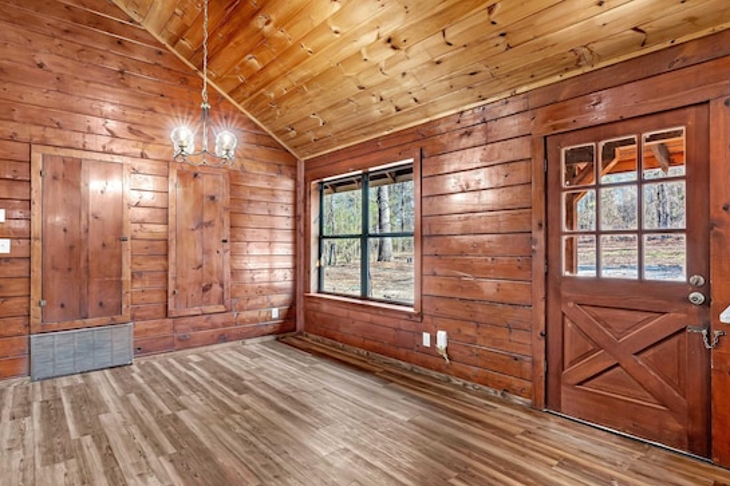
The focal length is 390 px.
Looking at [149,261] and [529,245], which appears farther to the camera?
[149,261]

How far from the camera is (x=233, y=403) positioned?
3033mm

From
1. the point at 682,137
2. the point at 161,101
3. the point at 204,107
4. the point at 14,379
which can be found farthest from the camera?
the point at 161,101

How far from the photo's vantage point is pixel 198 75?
446 cm

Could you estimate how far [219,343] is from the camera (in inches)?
182

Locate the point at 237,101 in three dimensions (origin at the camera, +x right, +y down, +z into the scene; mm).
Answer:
(-1536, -1711, 4647)

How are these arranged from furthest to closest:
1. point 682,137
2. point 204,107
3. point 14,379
1. point 14,379
2. point 204,107
3. point 682,137

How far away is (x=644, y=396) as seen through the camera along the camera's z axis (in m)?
2.43

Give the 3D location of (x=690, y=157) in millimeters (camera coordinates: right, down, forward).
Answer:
(1892, -499, 2259)

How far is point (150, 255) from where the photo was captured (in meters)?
4.17

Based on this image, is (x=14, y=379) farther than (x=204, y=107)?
Yes

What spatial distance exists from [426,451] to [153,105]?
426 centimetres

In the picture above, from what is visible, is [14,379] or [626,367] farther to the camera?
[14,379]

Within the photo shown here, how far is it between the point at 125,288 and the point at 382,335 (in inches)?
108

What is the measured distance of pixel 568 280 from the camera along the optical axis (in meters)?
2.76

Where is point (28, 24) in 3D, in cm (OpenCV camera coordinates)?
(-308, -200, 352)

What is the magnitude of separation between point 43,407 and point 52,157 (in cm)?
224

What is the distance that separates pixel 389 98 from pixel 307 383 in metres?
2.72

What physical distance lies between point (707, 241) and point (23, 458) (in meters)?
4.12

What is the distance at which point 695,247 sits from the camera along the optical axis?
2.24 metres

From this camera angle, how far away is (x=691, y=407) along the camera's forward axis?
2.24 metres

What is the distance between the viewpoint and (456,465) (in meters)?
2.17

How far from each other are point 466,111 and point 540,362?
6.98 ft
